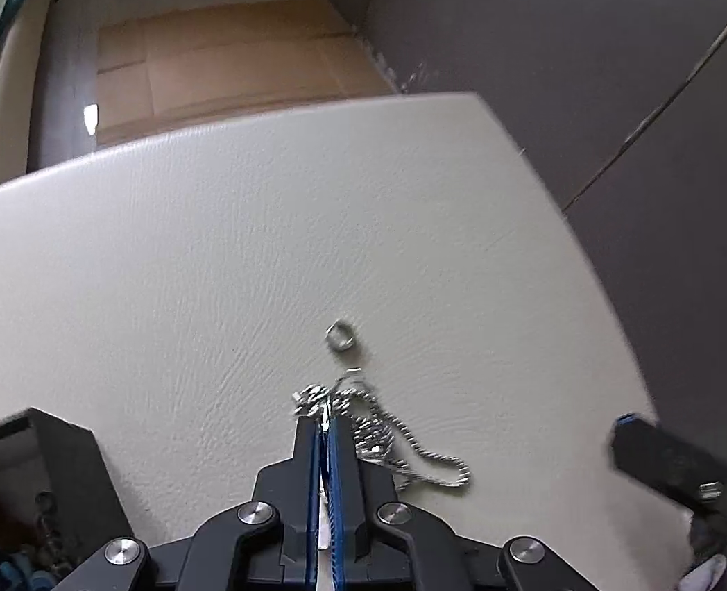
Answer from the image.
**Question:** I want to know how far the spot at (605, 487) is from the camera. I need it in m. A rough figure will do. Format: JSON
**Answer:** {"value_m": 0.18}

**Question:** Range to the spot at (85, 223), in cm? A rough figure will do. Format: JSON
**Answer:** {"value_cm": 18}

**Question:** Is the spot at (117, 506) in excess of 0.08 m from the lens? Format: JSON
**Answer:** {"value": true}

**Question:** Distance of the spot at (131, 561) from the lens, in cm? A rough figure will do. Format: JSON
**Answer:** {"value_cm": 6}

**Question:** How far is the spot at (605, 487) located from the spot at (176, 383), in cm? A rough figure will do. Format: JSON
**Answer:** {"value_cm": 22}

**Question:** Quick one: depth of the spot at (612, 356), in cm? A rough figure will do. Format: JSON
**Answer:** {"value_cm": 22}

